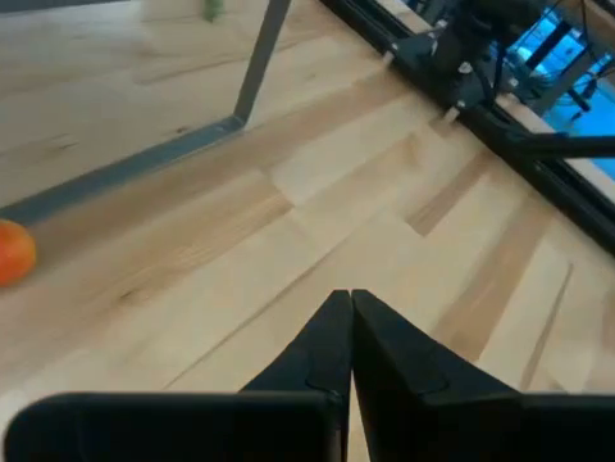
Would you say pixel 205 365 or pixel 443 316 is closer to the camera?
pixel 205 365

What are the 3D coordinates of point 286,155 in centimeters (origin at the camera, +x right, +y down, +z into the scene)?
(-1.8, -6.3, 35.2)

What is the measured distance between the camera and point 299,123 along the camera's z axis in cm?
38.4

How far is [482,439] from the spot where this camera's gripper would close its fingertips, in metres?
0.069

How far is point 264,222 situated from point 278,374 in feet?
0.799

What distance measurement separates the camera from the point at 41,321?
8.29 inches

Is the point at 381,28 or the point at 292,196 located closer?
the point at 292,196

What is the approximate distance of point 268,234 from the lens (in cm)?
29.7

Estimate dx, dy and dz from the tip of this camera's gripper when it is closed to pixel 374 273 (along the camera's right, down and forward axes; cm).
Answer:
(3.8, 1.2, 20.5)

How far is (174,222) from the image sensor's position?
274 mm

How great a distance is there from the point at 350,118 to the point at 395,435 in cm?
38.3

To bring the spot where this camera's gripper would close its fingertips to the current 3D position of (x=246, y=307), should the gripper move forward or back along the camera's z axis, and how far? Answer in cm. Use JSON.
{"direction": "forward", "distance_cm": 14.9}

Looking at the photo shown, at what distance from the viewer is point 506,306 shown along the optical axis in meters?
0.349

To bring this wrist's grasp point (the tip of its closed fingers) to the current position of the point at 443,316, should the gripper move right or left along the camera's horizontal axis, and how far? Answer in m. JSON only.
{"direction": "right", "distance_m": 0.092}

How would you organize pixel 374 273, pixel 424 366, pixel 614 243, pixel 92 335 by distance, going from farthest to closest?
pixel 614 243
pixel 374 273
pixel 92 335
pixel 424 366

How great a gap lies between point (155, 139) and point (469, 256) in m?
0.279

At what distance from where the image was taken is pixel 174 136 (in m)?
0.317

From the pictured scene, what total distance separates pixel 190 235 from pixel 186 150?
0.075m

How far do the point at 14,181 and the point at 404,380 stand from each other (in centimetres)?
27.0

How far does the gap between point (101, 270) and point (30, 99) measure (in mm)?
142

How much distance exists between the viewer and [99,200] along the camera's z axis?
0.860 ft

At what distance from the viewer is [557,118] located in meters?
2.576

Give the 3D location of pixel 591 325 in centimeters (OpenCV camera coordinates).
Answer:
(26.5, 8.8, 37.6)

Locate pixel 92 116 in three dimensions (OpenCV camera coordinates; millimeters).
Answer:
(-153, -82, 299)

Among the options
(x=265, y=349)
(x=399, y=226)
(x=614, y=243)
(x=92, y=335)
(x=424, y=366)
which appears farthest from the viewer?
(x=614, y=243)

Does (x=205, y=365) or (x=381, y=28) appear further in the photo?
(x=381, y=28)

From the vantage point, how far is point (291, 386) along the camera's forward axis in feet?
0.192
